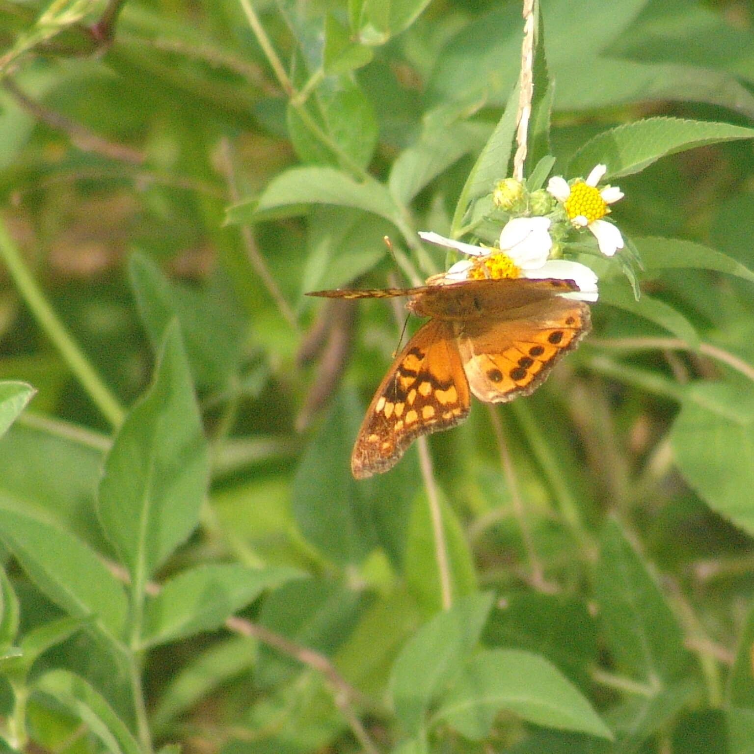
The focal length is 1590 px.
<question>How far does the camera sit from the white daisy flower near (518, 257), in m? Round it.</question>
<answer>Looks like 0.25 metres.</answer>
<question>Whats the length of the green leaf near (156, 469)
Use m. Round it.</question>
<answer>Roughly 0.05 metres at its longest.</answer>
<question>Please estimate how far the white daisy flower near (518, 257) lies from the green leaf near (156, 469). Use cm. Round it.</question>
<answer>roughly 9 centimetres</answer>
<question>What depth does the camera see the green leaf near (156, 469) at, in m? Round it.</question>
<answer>Looks like 0.29 metres.</answer>
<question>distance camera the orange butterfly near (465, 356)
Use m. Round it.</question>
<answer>Approximately 0.28 metres.</answer>
